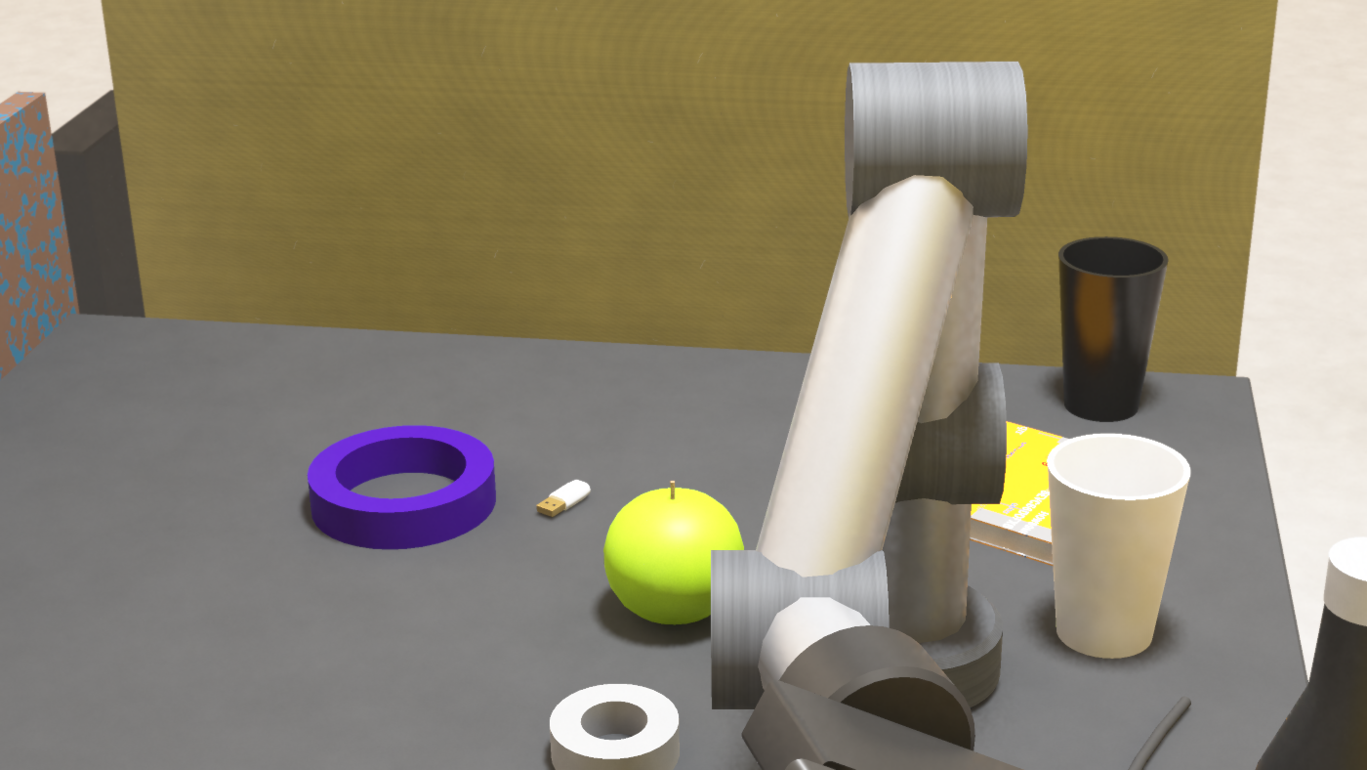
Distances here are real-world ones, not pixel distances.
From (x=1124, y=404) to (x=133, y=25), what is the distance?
0.785m

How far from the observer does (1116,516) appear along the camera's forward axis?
100.9cm

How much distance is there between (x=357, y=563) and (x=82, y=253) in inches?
90.41

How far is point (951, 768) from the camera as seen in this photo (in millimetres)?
765

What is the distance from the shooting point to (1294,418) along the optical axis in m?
3.088

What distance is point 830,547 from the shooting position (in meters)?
0.869

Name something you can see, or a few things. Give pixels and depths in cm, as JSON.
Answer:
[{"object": "plug", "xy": [563, 498], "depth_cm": 119.9}]

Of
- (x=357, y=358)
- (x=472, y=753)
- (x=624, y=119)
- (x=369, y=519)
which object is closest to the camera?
(x=472, y=753)

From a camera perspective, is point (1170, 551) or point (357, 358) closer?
point (1170, 551)

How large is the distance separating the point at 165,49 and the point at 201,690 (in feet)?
2.181

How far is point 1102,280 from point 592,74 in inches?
17.36

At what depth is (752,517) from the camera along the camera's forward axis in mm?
1193

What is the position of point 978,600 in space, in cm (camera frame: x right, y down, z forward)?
(14.9, 10.9, 104.1)

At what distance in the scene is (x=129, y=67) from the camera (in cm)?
155.9

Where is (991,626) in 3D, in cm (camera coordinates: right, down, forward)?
(15.2, 11.9, 101.9)

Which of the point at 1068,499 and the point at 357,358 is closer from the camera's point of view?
the point at 1068,499

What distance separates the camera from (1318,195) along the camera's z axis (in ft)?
12.895

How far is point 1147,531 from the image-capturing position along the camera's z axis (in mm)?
1015
